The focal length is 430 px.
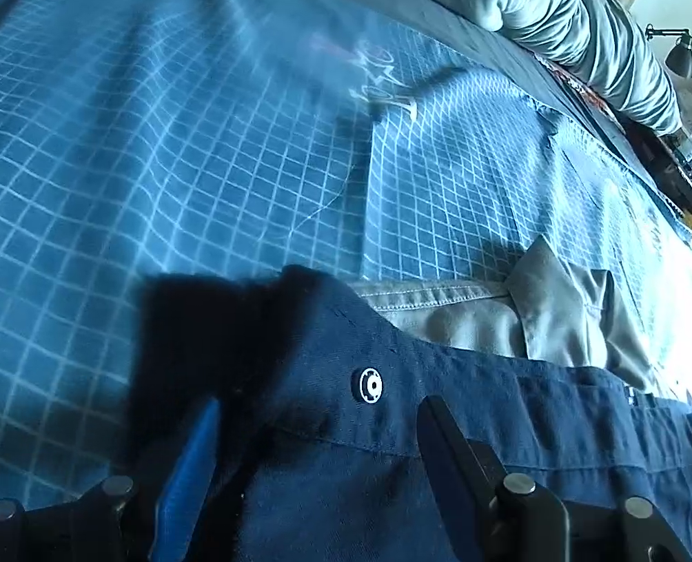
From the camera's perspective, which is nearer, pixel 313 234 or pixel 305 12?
pixel 313 234

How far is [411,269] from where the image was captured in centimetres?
24.5

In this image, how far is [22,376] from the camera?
106 mm

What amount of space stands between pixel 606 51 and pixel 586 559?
1.276m

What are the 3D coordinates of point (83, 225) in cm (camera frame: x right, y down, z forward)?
(-10.5, -2.3, 14.7)

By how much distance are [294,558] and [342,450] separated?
4.0 centimetres

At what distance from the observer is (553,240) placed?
14.00 inches

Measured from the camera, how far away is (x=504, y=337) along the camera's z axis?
230mm

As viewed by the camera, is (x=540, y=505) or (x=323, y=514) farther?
(x=323, y=514)

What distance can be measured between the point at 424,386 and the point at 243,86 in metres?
0.215

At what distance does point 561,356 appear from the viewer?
0.239 metres

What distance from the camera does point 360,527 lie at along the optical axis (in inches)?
4.75

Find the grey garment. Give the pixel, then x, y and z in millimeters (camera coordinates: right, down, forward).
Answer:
(475, 319), at (73, 21, 234)

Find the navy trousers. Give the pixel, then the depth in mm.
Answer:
[385,560], 117 mm

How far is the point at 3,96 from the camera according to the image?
154 mm

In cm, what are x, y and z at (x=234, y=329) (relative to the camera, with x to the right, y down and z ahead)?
(-4.1, 1.8, 15.4)

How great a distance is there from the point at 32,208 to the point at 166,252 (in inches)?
2.46

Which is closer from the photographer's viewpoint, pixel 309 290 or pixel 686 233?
pixel 309 290

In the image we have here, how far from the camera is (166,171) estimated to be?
183 millimetres
